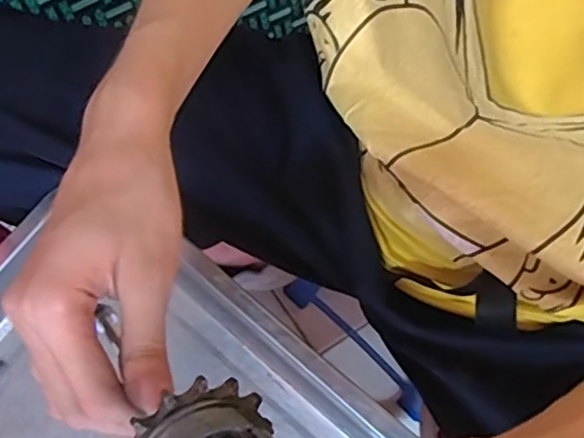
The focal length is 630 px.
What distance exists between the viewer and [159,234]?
25.8 cm

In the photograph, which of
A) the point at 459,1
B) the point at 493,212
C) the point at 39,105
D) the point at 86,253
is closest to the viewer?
the point at 86,253

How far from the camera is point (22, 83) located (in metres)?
0.410

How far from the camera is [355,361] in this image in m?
0.847

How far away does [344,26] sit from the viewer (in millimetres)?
408

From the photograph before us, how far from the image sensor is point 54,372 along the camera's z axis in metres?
0.246

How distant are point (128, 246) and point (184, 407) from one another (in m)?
0.078

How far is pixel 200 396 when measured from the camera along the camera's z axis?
20.2 cm

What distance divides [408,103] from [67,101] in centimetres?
22.3

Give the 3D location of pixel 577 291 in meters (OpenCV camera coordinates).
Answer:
(0.170, 0.044, 0.378)

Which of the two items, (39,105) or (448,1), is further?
(39,105)

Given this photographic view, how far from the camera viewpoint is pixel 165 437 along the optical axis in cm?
18.8

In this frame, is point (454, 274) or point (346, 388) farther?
point (454, 274)

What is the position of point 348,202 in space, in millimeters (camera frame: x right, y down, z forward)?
(42, -11, 474)

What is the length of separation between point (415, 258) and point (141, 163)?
25.9cm

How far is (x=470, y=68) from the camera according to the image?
0.952 feet

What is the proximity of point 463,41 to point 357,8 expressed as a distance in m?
0.122

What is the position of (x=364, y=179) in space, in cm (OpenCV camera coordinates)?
(5.3, -2.8, 46.5)

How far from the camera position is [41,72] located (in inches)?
16.46

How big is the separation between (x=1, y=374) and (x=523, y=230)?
36.4 cm

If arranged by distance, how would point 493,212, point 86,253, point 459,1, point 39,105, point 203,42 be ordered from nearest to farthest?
point 86,253
point 459,1
point 203,42
point 493,212
point 39,105

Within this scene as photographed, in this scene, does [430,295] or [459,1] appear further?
[430,295]

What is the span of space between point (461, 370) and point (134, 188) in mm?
272
